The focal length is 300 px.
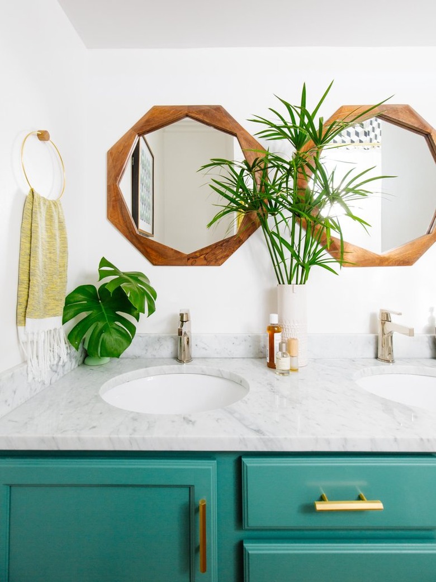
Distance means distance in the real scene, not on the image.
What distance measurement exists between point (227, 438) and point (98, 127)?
1.34m

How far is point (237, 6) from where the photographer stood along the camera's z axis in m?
1.12

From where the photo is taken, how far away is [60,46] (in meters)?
1.11

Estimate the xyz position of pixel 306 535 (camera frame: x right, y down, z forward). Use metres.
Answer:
(0.20, 0.56, 0.69)

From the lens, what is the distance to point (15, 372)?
0.85m

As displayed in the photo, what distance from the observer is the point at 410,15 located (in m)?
1.15

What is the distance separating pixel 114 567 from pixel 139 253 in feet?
3.35

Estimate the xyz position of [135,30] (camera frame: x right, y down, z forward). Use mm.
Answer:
(-332, -1047, 1227)

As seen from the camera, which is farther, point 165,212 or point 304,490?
point 165,212

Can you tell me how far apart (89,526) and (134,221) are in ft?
3.44

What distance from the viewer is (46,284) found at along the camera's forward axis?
3.10 ft

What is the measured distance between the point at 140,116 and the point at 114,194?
0.36m

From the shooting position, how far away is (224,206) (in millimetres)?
1290

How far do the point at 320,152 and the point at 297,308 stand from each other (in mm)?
604

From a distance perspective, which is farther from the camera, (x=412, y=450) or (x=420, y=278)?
(x=420, y=278)

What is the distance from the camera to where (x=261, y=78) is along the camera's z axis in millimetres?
1308

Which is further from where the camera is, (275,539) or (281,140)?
(281,140)

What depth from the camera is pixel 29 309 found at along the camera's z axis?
0.89m

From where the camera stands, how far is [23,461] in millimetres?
695

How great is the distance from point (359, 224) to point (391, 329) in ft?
1.50

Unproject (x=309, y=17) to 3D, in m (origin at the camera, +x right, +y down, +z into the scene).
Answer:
(0.35, -1.04, 1.16)
